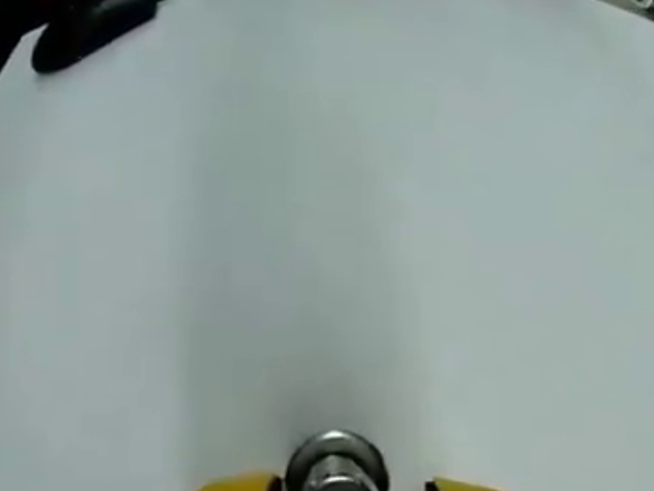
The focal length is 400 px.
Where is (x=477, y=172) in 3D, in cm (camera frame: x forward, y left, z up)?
(19.5, -7.6, 3.9)

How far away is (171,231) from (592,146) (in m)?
0.248

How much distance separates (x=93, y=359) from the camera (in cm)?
15.2

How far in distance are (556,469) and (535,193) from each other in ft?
0.449

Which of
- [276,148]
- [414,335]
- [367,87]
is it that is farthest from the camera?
[367,87]

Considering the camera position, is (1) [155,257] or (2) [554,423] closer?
(2) [554,423]

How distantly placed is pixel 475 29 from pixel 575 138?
0.371 ft

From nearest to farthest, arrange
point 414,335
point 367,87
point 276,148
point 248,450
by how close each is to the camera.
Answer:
point 248,450
point 414,335
point 276,148
point 367,87

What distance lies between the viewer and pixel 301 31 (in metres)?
0.246

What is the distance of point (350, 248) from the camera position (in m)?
0.175

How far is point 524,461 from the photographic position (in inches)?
5.28

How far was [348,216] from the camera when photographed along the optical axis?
0.596ft

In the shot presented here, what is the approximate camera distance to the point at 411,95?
0.218 m

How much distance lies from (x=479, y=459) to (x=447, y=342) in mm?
51

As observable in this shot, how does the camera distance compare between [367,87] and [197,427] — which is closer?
[197,427]

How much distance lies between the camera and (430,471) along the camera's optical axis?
0.439 ft

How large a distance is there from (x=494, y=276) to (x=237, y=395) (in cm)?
12.2

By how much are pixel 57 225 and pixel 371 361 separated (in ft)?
0.576

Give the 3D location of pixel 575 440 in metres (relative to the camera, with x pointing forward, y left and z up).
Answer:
(0.137, -0.110, -0.082)

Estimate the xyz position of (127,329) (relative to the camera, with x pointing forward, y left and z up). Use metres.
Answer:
(0.158, 0.088, -0.034)

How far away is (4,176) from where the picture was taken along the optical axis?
200 mm

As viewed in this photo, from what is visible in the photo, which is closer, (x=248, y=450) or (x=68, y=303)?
(x=248, y=450)

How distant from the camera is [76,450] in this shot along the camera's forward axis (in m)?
0.134
